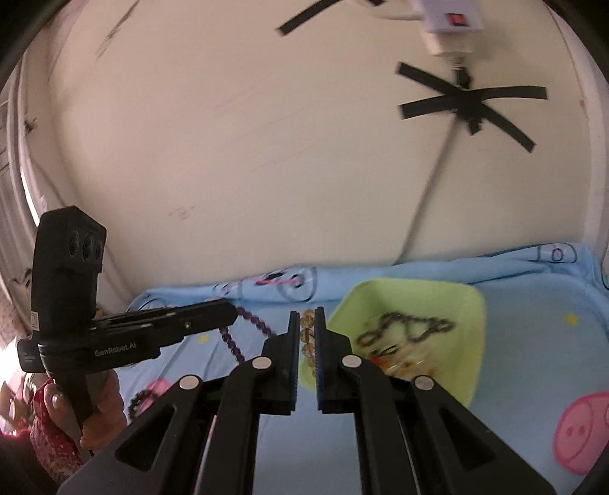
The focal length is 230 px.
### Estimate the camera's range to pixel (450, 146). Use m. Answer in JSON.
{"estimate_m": 0.22}

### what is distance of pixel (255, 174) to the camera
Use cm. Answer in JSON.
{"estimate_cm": 33}

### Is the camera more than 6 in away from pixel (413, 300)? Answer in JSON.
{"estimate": true}

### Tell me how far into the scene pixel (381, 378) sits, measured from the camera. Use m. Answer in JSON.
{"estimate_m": 0.07}

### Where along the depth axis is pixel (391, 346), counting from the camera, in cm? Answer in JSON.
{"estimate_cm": 25}

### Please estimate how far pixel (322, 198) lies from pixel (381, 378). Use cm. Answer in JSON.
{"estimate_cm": 28}

